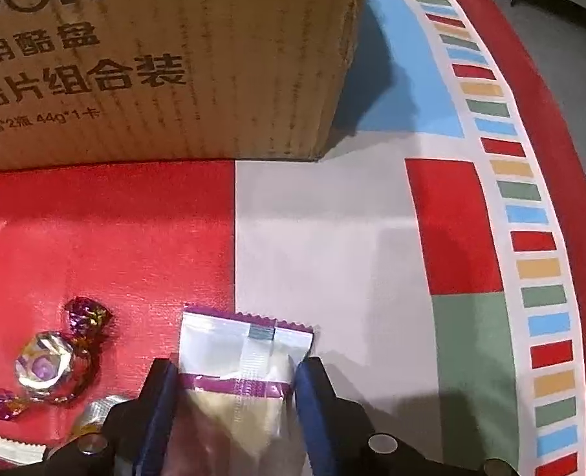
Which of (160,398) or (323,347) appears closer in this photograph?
(160,398)

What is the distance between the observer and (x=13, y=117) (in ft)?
0.363

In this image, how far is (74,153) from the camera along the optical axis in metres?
0.139

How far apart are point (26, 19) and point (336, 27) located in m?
0.081

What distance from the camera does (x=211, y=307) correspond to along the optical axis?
13.1 cm

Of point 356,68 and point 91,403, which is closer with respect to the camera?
point 91,403

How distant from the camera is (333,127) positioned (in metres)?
0.169

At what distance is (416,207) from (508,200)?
0.050m

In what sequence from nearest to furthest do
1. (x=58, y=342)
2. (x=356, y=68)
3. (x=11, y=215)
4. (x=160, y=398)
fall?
1. (x=160, y=398)
2. (x=58, y=342)
3. (x=11, y=215)
4. (x=356, y=68)

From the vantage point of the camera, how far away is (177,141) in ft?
0.459

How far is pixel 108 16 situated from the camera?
0.267 feet

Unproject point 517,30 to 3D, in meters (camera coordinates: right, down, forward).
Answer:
(1.087, -0.972, 1.479)

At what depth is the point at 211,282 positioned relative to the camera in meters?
0.137

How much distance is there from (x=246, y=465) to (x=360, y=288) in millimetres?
72

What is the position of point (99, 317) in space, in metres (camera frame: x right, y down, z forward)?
(-0.065, 0.027, 0.122)

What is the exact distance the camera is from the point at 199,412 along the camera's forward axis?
10.8 cm

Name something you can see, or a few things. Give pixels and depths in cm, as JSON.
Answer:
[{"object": "big brown cardboard box", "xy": [101, 10], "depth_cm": 7.9}]

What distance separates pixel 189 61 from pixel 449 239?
116mm
